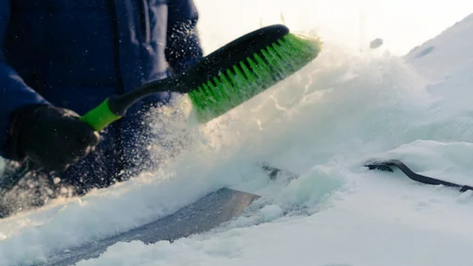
Input: Test: the green bristle width greater than 0.04 m?
Output: yes
Input: how big is the green bristle lengthwise
Output: roughly 0.22 m
Input: I'm curious how wide the black glove is.
Output: roughly 0.10 m
Input: How far off is the black glove from whoever took this picture?
Output: roughly 1.22 m
